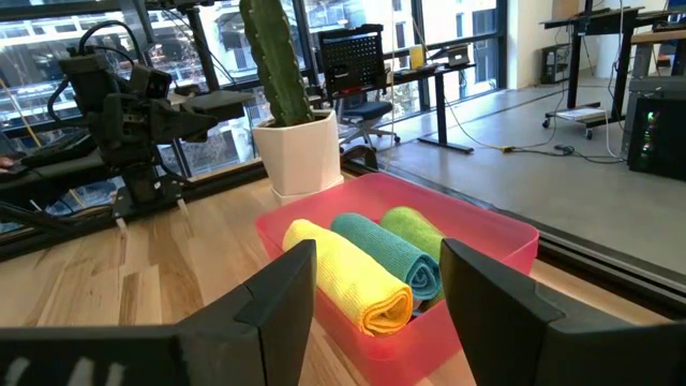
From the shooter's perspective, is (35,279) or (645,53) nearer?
(35,279)

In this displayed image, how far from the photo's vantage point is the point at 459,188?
110.71 inches

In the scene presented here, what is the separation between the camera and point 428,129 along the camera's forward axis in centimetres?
446.9

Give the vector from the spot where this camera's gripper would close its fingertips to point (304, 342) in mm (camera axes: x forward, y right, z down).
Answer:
(-18, -21, 20)

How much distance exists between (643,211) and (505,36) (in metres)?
4.138

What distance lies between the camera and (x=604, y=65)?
4.703m

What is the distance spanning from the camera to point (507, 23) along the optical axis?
5.183 m

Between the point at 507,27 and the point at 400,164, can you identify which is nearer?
the point at 400,164

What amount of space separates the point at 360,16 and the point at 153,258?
409.6cm

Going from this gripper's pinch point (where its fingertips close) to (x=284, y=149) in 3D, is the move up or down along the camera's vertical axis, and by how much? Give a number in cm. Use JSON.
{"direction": "up", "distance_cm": 9.0}

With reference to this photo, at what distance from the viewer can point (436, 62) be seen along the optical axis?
11.886ft

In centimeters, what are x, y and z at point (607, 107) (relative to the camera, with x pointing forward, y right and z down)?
(385.7, 294.0, -97.4)

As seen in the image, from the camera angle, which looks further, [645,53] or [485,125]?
[485,125]

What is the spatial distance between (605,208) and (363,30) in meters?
2.154

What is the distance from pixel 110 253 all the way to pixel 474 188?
2635 mm

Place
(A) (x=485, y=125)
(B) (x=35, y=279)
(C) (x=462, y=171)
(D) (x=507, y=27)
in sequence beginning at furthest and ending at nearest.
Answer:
(D) (x=507, y=27), (A) (x=485, y=125), (C) (x=462, y=171), (B) (x=35, y=279)

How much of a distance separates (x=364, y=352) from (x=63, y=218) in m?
0.655

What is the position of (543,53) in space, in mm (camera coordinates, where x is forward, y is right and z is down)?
(5408, 3123, -2223)

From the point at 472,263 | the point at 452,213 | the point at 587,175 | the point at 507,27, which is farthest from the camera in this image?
the point at 507,27

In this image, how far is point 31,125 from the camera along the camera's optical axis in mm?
2990

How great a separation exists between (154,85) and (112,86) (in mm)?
58

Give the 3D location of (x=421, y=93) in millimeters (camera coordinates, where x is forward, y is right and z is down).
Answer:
(4932, 1088, -1432)

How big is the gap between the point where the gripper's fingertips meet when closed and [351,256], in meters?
0.181

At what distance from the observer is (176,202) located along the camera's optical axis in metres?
0.697

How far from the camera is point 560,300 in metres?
0.065

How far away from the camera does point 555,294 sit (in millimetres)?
68

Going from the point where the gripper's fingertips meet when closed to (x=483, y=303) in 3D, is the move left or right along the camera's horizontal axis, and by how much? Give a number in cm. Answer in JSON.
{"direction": "right", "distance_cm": 2.1}
